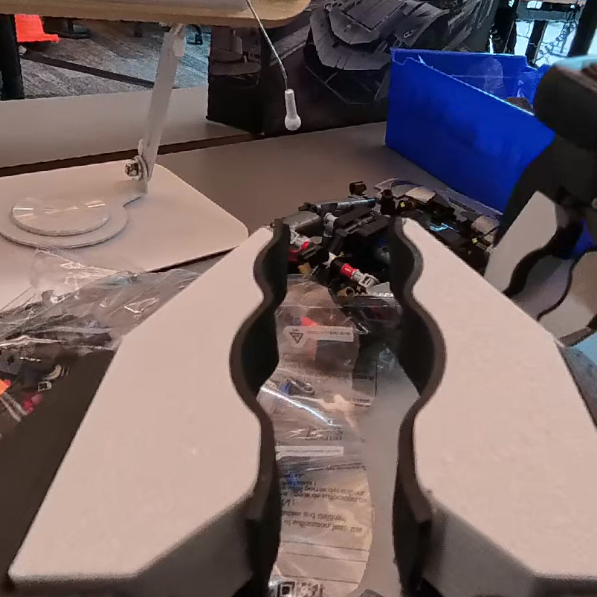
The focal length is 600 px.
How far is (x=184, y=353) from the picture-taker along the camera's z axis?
0.310 ft

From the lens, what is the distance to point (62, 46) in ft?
11.457

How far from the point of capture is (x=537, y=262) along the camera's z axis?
1.130ft

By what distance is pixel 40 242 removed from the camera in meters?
0.398

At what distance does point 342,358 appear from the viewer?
338 millimetres

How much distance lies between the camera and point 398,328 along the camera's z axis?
33.4cm

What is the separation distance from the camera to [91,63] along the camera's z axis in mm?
3266
